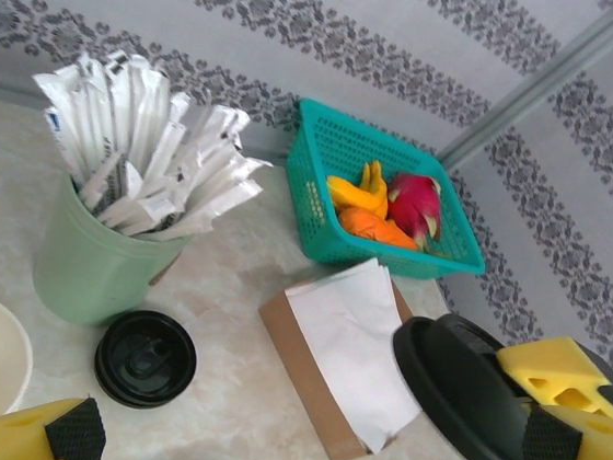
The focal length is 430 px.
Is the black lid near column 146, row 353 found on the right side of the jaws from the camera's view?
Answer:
No.
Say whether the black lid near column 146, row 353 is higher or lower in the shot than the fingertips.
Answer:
Higher.
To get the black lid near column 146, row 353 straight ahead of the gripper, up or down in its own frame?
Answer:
down
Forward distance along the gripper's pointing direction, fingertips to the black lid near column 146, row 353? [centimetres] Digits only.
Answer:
26.2
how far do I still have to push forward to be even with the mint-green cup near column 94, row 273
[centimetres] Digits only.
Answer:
23.2
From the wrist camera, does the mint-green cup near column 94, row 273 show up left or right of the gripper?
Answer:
left
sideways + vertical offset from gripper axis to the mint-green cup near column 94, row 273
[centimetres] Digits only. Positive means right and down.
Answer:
[-17.3, 8.2]
